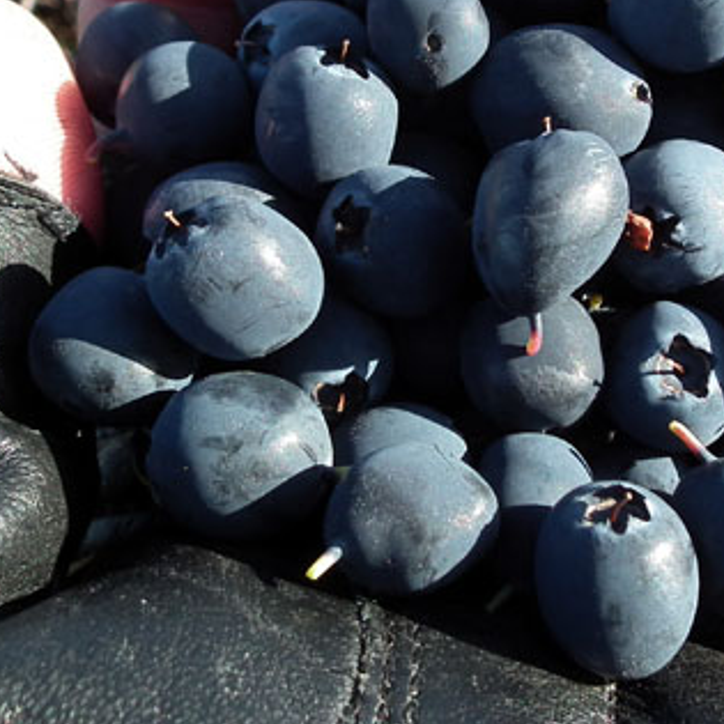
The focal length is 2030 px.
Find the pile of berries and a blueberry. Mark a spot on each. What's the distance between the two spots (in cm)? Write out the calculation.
Pile of berries: at (506, 237), depth ≈ 13.3 cm
Blueberry: at (617, 580), depth ≈ 12.5 cm
Gap across the image ≈ 2.2 cm
Depth gap = 13.3 - 12.5 = 0.8 cm
Distance = √(gap across the image² + depth gap²) = √(2.2² + 0.8²) = 2.3 cm
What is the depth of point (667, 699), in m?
0.132
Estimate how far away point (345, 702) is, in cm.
12.5
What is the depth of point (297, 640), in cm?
12.7
